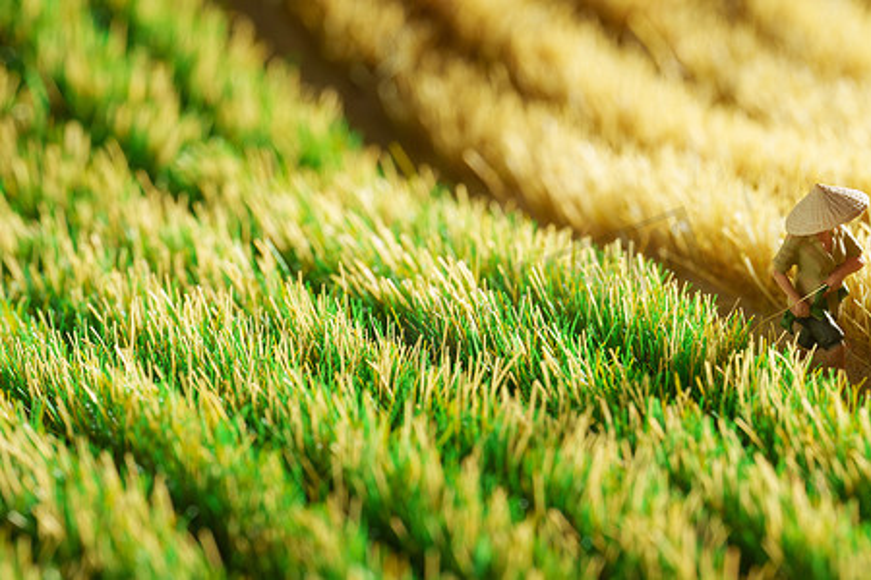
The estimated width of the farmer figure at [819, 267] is 10 millimetres.
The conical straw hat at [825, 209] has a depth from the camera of 154 millimetres.
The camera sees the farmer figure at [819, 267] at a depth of 159 millimetres.
